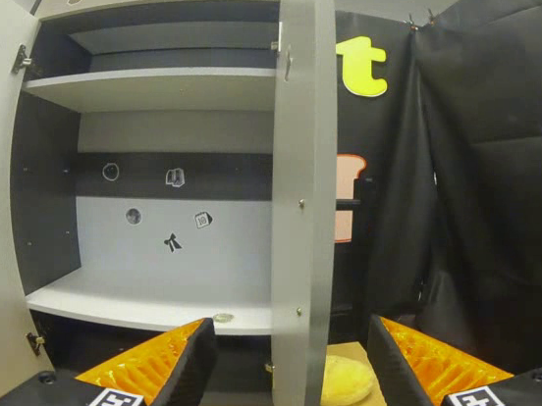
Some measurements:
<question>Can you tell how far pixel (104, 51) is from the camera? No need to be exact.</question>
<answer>About 58 centimetres.</answer>
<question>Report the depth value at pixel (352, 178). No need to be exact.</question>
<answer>Pixel (352, 178) sits about 90 centimetres away.</answer>
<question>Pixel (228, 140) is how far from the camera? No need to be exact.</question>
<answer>It's about 63 centimetres away.</answer>
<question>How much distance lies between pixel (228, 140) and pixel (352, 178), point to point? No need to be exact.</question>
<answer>They're about 43 centimetres apart.</answer>
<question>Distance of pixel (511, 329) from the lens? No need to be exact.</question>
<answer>52 centimetres.</answer>
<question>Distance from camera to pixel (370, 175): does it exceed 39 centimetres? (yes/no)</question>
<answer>Yes.</answer>
